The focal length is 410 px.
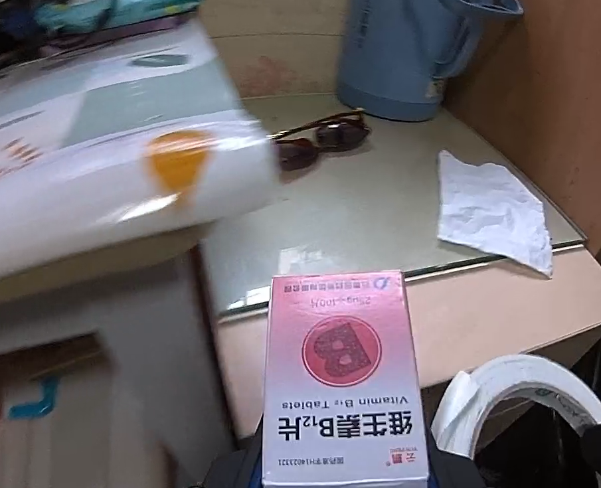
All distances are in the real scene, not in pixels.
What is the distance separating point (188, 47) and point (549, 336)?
0.389 metres

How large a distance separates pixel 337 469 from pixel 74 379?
30.8 cm

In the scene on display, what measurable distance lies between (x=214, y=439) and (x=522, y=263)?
32.1 cm

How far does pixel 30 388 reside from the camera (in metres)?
0.289

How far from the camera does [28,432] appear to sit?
0.260 meters

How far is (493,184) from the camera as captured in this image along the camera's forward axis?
0.428 meters

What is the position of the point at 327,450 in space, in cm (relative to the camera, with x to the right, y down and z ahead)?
(0.5, 4.5, 8.2)

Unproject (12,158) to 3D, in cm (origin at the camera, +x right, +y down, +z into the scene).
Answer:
(-15.1, -5.2, 17.4)

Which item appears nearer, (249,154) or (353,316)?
(353,316)

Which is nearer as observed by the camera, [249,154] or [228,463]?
[228,463]

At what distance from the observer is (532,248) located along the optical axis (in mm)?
357

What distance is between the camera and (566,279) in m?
0.346

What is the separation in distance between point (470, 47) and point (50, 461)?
61.6 cm

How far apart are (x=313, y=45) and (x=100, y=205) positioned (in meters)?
0.561

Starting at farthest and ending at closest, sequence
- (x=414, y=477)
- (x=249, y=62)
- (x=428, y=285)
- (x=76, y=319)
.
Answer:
(x=249, y=62)
(x=428, y=285)
(x=76, y=319)
(x=414, y=477)

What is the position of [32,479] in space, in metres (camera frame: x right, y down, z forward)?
(-0.220, 0.169, 0.231)

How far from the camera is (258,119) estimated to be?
1.707 ft

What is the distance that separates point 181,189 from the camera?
139 mm

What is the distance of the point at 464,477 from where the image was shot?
0.076 m

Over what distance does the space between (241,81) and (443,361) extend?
518 millimetres

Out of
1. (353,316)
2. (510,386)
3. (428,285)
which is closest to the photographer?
(353,316)

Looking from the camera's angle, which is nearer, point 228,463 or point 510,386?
point 228,463

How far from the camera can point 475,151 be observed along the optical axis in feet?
1.669
